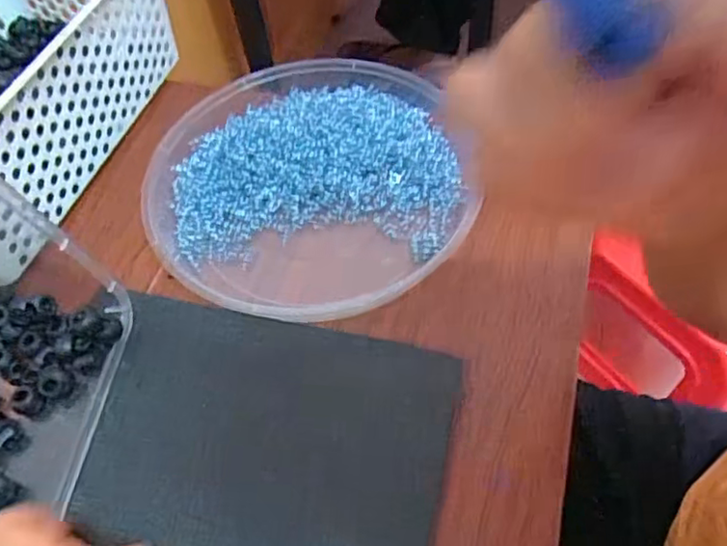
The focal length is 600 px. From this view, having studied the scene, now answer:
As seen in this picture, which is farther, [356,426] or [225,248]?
[225,248]

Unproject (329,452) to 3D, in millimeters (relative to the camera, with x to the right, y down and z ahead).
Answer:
(-20, 104, 347)

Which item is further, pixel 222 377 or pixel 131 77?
pixel 131 77

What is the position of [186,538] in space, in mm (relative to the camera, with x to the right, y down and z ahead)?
(-93, 140, 317)

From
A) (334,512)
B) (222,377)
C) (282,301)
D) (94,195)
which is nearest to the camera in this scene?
(334,512)

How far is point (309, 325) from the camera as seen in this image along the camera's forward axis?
37.4 cm

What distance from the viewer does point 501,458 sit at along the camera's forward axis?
13.34 inches

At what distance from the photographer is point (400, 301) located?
376 millimetres

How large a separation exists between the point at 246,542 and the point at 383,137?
286mm

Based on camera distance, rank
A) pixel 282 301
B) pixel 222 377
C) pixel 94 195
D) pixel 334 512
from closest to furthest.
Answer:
pixel 334 512 → pixel 222 377 → pixel 282 301 → pixel 94 195

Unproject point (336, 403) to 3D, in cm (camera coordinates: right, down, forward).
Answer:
(-1.6, 7.8, 35.8)

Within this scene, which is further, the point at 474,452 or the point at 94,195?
the point at 94,195

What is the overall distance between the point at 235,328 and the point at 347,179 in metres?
0.139

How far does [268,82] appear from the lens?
0.496 meters

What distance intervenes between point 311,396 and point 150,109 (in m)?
0.321

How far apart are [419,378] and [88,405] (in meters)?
0.201

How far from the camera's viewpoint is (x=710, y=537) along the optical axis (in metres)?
0.338

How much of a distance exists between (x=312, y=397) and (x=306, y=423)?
16 millimetres

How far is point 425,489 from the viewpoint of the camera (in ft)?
1.103

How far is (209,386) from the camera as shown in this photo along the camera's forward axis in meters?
0.364

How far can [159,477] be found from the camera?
13.42 inches

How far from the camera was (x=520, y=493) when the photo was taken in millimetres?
330

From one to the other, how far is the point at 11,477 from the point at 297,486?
0.163 m
